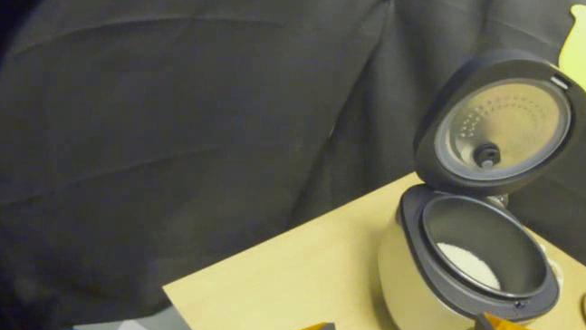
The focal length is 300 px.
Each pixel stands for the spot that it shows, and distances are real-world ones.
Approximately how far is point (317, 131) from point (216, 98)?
378 millimetres

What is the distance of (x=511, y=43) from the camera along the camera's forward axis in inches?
23.39

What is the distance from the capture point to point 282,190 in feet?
3.360

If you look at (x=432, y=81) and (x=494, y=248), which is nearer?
(x=494, y=248)

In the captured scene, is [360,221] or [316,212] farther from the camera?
[316,212]

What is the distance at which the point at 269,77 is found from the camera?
2.549ft

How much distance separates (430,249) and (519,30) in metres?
0.786

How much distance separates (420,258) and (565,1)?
0.913 m

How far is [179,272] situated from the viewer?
951 mm

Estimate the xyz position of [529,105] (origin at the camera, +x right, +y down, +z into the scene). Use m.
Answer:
(0.306, -0.103, 0.286)

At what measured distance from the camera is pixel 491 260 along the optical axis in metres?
0.380

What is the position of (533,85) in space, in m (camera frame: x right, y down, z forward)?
(0.285, -0.126, 0.255)

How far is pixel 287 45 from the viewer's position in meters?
0.744

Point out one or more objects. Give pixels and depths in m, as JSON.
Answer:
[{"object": "rice cooker", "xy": [459, 281], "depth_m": 0.254}]

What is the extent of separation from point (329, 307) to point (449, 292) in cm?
20.1

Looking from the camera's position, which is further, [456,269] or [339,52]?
[339,52]

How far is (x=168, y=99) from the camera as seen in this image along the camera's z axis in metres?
0.667

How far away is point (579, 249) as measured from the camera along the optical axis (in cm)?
53.3
